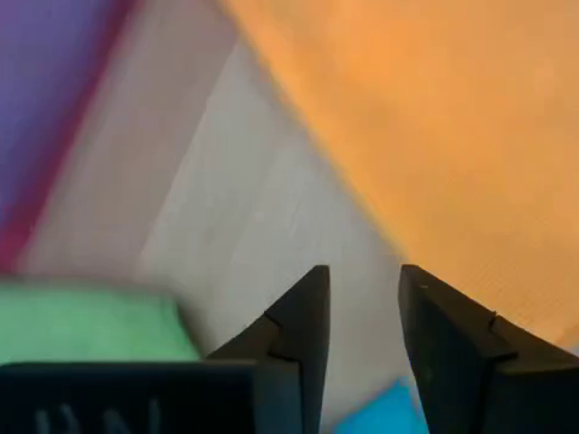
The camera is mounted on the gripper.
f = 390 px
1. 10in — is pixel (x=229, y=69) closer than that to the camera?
Yep.
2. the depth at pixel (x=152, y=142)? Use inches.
8.2in.
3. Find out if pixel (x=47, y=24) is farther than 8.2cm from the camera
Yep.
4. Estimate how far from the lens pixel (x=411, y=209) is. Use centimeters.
16.3cm.
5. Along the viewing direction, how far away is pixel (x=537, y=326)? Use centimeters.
14.1cm.
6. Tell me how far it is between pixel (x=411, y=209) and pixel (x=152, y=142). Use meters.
0.135m.
